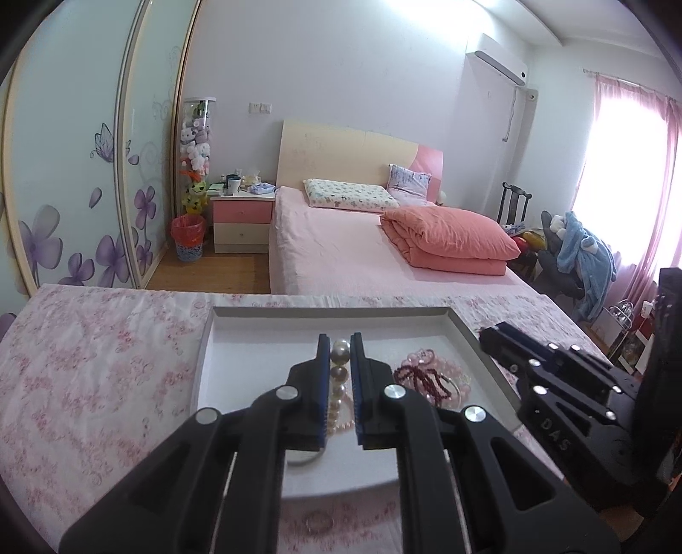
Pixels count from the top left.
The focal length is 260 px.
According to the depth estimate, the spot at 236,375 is 0.24 meters from the camera.
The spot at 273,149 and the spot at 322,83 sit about 0.68 meters from each other.
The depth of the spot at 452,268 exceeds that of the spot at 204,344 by 1.00 meters.
